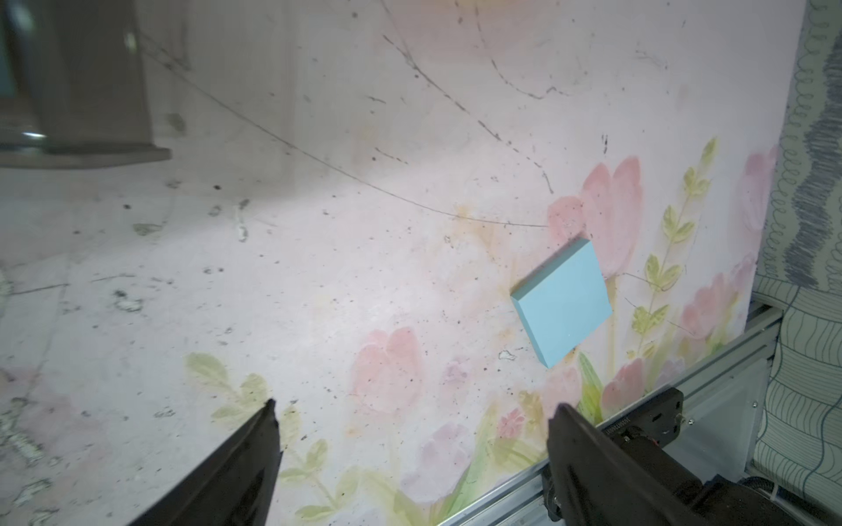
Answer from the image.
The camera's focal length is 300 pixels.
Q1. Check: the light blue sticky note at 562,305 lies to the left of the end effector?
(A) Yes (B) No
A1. (B) No

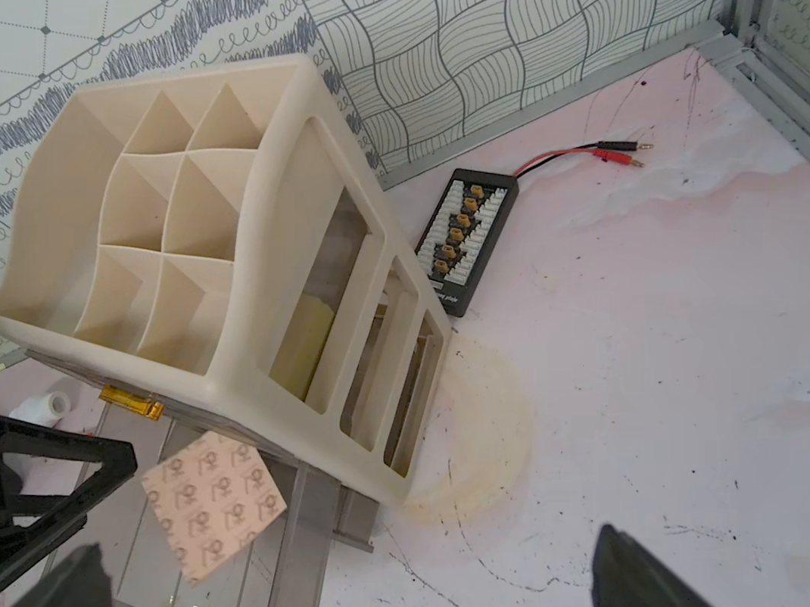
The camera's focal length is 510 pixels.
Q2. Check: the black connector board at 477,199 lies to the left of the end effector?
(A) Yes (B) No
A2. (B) No

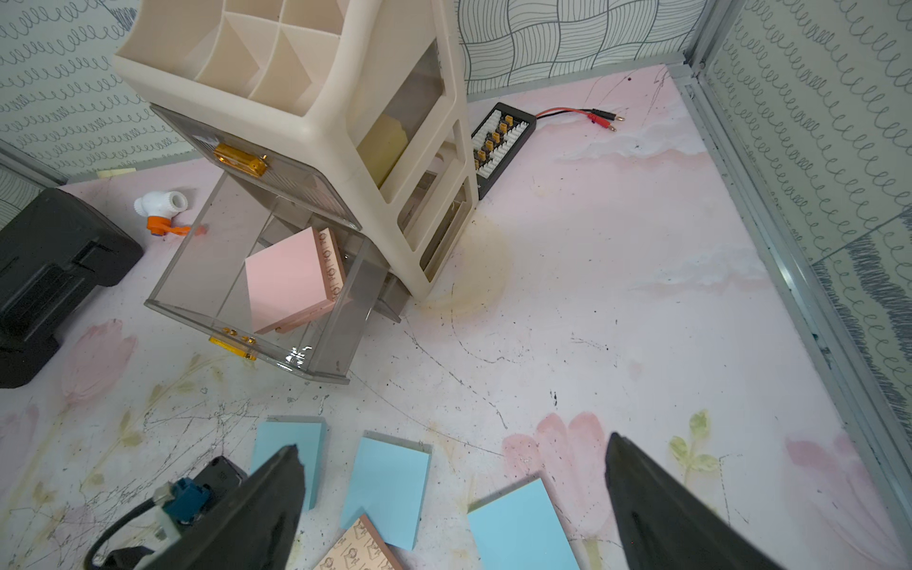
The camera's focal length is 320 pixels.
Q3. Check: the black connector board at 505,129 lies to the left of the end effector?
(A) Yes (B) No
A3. (B) No

